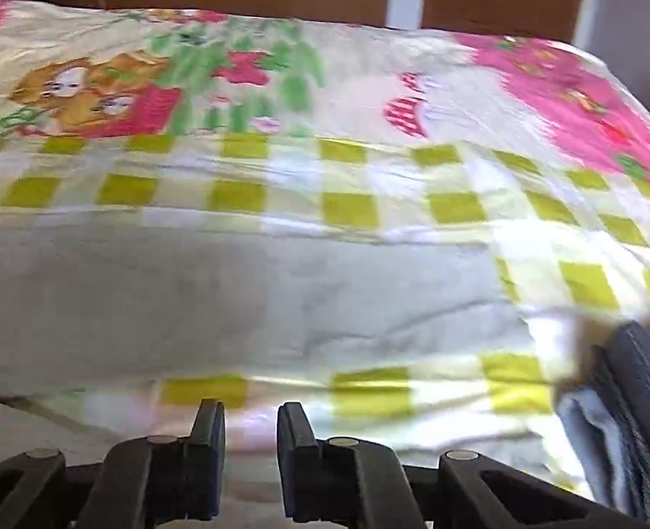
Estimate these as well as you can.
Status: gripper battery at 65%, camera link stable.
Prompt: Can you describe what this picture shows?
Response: A black gripper faces a flat grey cloth spread on a colourful printed sheet, with folded dark blue fabric off to the right.

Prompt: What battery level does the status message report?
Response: 65%

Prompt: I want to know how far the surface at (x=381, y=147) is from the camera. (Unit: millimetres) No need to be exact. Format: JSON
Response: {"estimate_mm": 660}

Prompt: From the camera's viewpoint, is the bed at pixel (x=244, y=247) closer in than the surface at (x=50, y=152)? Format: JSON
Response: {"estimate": true}

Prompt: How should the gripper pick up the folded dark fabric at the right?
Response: Pinch it gently by a folded edge

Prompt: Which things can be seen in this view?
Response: A patterned sheet, a flat grey cloth, folded dark blue fabric and black gripper jaws.

